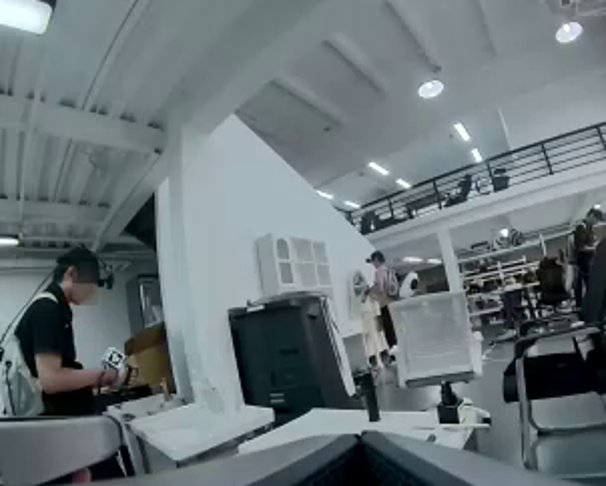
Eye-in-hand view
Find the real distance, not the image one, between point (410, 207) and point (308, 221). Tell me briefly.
Around 3.22 m, point to point.

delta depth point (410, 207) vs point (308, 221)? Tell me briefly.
The gap is 2.20 m.

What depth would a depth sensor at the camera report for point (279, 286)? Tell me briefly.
Close to 3.23 m.

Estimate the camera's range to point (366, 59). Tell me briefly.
The camera is 5.39 m from point (366, 59).

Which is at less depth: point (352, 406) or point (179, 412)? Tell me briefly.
The closer one is point (179, 412).

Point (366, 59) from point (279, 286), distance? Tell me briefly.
Around 4.74 m, point to point.

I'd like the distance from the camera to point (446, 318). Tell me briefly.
Point (446, 318) sits about 1.49 m away.

